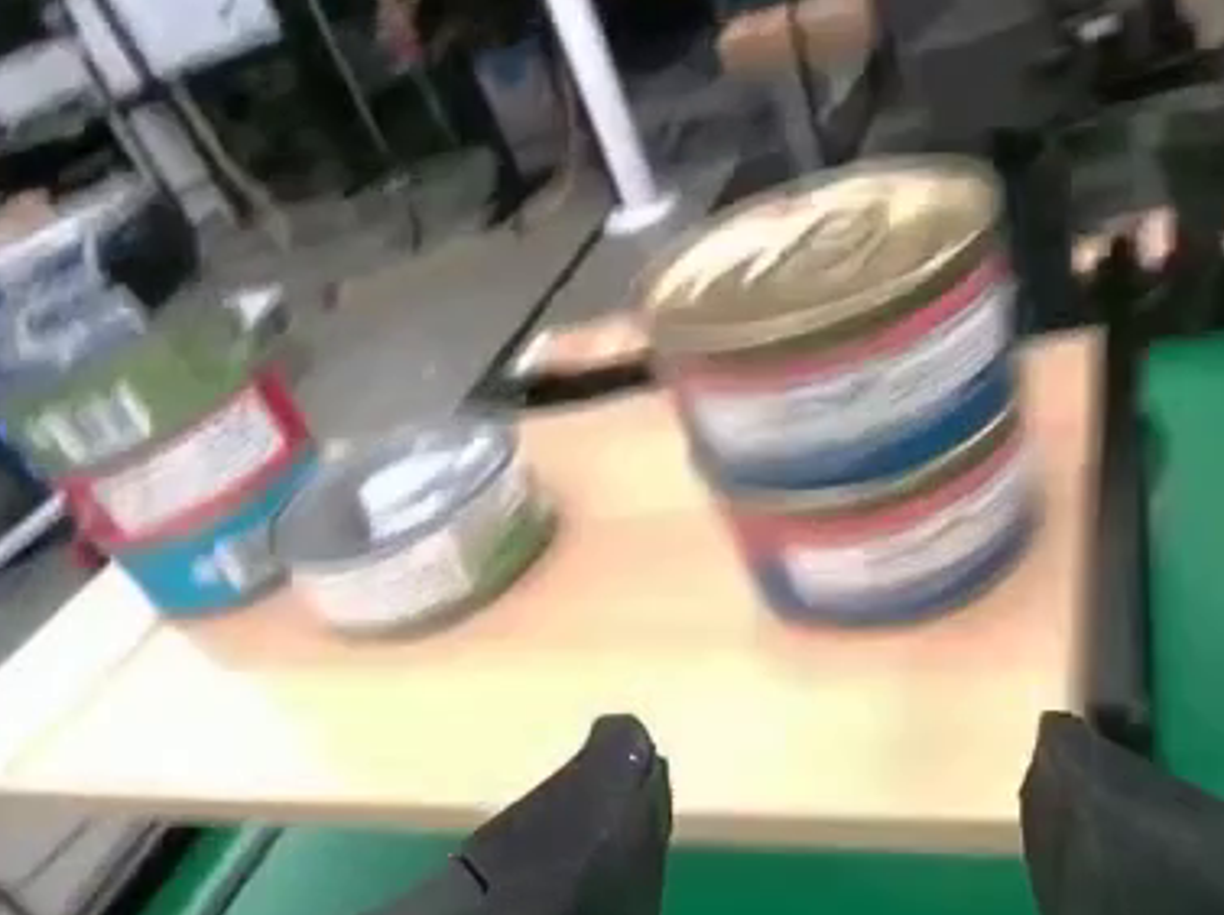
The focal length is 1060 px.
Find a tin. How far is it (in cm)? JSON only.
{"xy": [874, 553], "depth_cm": 24.4}
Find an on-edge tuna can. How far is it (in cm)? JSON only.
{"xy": [832, 306], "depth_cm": 21.7}
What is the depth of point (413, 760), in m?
0.28
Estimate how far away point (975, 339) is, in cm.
22.6
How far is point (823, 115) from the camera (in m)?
1.85
